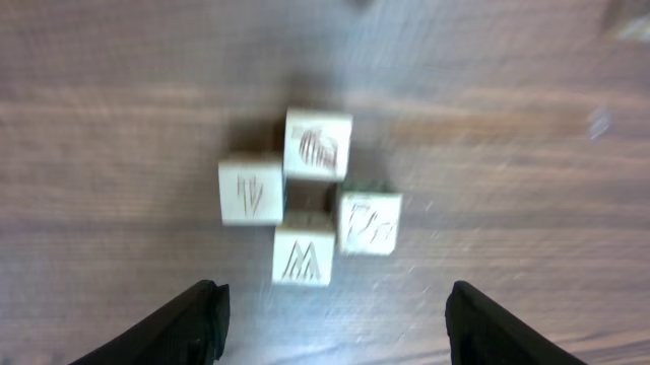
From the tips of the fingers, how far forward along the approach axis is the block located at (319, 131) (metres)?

about 0.074 m

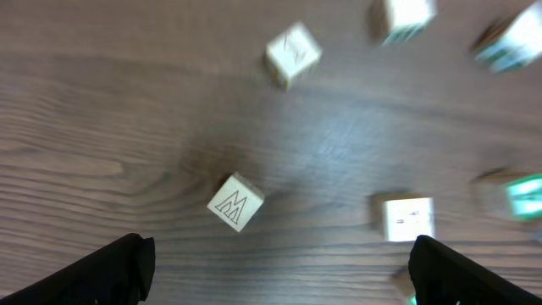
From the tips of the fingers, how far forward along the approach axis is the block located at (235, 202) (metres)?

about 0.091 m

